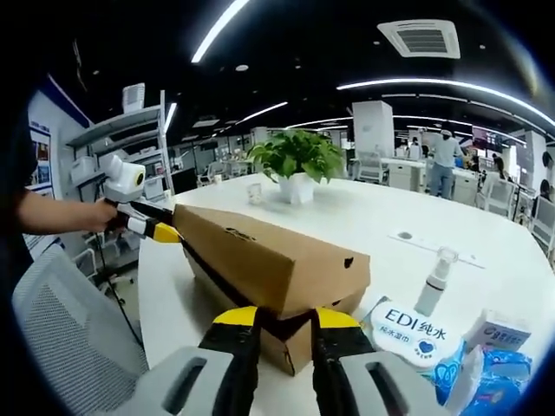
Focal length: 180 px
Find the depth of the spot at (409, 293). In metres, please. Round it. 0.24 m
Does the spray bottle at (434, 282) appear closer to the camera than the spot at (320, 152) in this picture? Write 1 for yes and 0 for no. 1
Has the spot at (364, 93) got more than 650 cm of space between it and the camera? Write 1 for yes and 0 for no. 0
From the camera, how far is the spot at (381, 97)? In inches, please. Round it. 152 in
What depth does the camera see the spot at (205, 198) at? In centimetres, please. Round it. 106 cm
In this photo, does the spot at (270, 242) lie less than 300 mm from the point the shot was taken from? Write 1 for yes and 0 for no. 1
